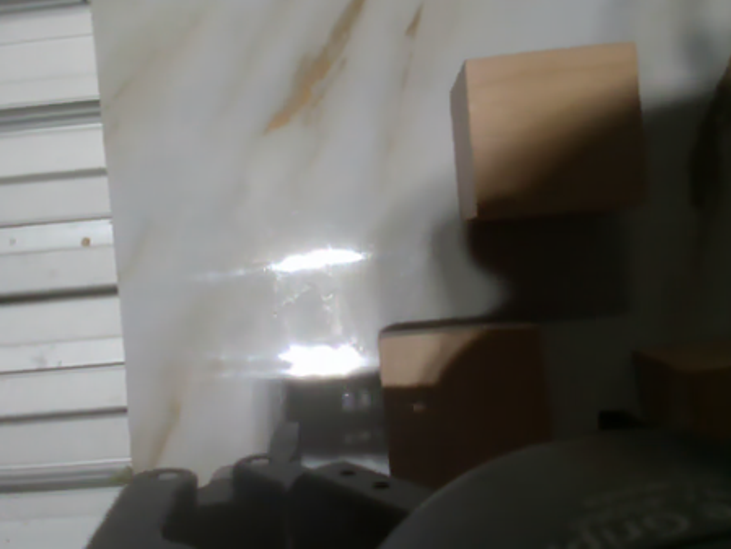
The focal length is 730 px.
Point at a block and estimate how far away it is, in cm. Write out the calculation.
Position in the image: (546, 108)
Edge pixels: (541, 52), (554, 213)
Apparent span = √((554 − 541)² + (213 − 52)²) = 162 px
True span ≈ 4.8 cm
Distance = focal length × true span / apparent span = 730 × 4.8 / 162 = 21.6 cm
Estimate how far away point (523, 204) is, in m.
0.222
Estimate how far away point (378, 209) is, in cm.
27.3
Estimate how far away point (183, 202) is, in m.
0.279
